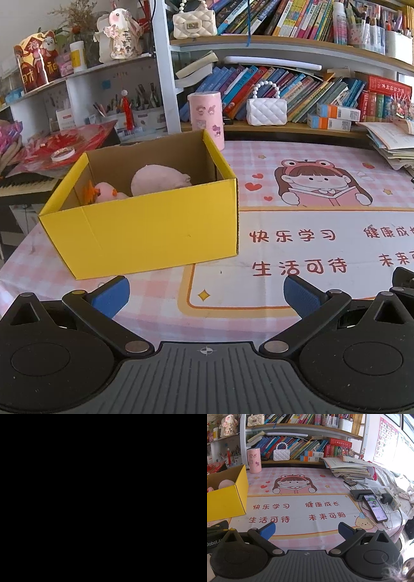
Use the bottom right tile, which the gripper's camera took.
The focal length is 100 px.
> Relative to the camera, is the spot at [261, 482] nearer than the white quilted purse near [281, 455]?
yes
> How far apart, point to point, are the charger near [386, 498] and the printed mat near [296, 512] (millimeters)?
457 mm or so.
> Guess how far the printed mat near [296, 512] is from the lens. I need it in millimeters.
It's roughly 334 mm from the lens.
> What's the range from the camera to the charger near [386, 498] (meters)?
Maybe 0.41 m.
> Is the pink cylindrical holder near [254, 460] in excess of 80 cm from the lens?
no
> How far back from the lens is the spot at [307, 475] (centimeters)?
About 60 cm.
